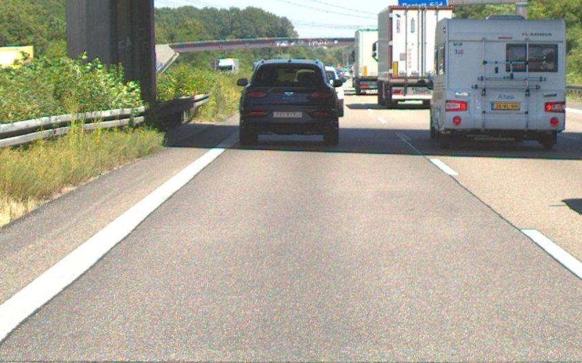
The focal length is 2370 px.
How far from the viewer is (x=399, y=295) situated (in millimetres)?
15884

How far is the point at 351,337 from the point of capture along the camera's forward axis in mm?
13463

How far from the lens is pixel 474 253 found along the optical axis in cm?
1956

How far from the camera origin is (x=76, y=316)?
1458 cm

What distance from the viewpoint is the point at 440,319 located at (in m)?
14.6

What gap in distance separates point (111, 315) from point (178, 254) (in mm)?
4805

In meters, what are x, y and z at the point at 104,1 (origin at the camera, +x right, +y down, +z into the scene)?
(-3.98, -3.81, 50.48)

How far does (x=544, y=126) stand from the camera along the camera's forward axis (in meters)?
42.5

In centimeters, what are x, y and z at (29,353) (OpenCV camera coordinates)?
(-140, 91, 1276)

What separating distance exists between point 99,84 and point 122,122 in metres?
4.76

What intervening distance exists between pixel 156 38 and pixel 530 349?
4439cm

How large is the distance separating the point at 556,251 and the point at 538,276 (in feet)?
8.34

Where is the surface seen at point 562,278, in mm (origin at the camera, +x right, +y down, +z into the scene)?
(1970, 704, 17228)

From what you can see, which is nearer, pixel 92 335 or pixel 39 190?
pixel 92 335

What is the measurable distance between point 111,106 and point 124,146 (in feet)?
6.50

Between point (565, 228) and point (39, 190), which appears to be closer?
point (565, 228)

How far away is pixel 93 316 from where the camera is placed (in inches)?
572

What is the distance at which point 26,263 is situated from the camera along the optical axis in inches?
724

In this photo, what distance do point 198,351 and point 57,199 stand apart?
14527 millimetres

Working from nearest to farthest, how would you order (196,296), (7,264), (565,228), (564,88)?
1. (196,296)
2. (7,264)
3. (565,228)
4. (564,88)

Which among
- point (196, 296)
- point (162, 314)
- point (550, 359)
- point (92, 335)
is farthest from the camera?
point (196, 296)

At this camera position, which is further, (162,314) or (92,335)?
(162,314)

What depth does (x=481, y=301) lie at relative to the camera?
15512 mm
